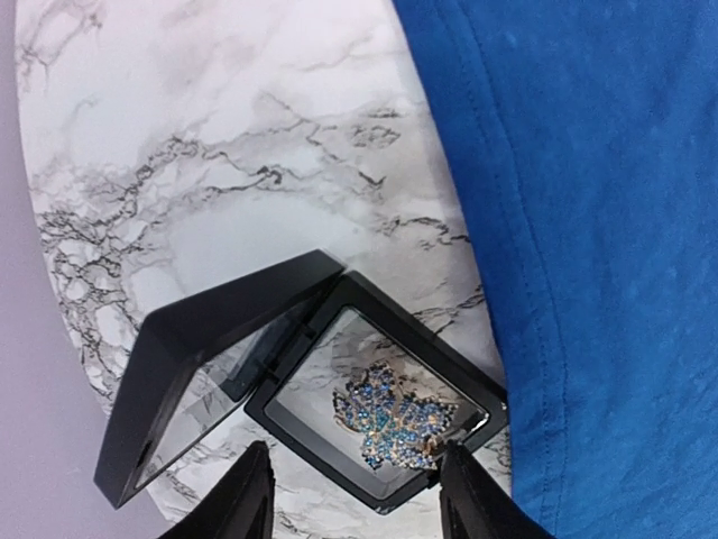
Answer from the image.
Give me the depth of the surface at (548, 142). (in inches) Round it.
4 inches.

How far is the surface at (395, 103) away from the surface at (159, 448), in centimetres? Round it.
11 centimetres.

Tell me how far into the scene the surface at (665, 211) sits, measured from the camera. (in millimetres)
83 millimetres.

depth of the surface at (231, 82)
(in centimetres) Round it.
12 centimetres.

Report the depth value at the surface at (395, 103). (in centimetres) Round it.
10 centimetres.

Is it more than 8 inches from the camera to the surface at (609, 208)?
No.

